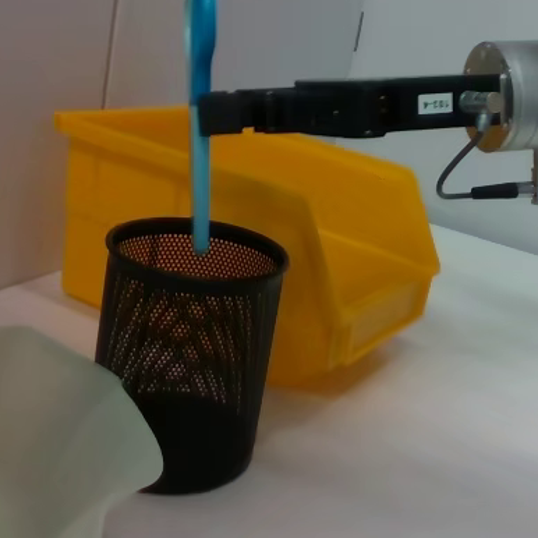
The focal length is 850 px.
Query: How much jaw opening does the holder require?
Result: To fit around the holder, the fingers should spread 7.6cm.
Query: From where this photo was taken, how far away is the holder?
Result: The depth of the holder is 36.8cm.
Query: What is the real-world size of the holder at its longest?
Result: Physically, the holder is about 11.4cm in length.
